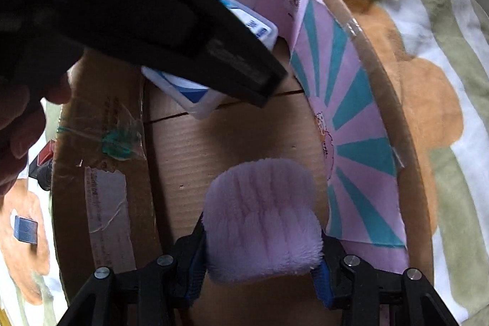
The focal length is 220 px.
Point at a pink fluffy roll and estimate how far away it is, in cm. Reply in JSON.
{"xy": [263, 229], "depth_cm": 8.9}
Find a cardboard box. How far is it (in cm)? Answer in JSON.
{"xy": [267, 318], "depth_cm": 14.6}
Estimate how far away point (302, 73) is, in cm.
16.7
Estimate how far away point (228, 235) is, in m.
0.09
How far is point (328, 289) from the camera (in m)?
0.07
